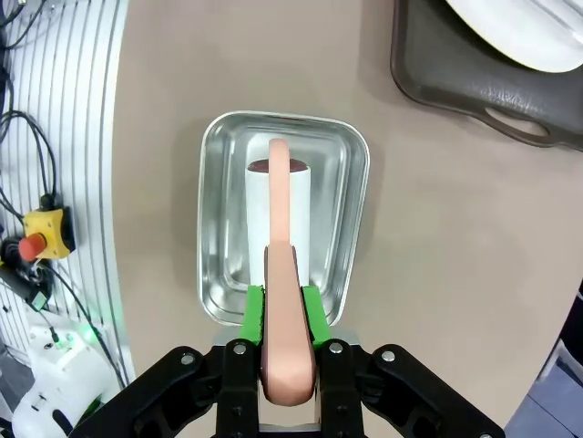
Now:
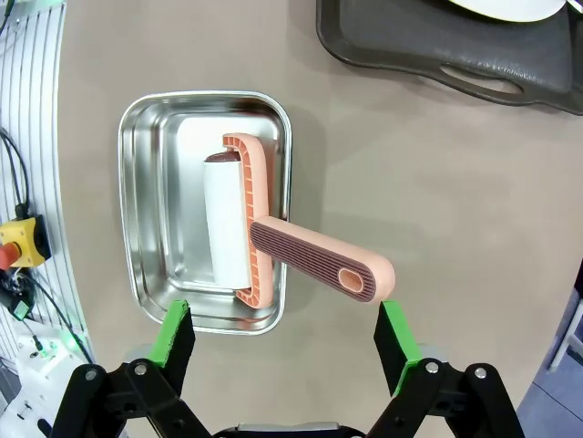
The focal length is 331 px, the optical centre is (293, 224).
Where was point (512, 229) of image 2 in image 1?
[527, 249]
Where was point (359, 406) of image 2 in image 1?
hidden
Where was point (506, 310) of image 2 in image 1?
[516, 319]
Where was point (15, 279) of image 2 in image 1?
[35, 270]
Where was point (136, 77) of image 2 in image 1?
[206, 85]
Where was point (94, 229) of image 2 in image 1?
[147, 229]
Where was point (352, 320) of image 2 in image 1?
[388, 323]
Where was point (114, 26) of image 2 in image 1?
[184, 30]
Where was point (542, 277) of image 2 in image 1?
[547, 292]
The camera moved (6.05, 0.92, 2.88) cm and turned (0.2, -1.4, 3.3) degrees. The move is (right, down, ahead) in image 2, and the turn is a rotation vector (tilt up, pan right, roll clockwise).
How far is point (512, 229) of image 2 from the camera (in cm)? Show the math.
Match in image 1: (527, 249)
Lens distortion: too large to triangulate
Estimated depth ≈ 27.9 cm
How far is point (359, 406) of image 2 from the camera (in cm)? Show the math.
Match in image 1: hidden, so can't triangulate
Estimated depth ≈ 35.0 cm
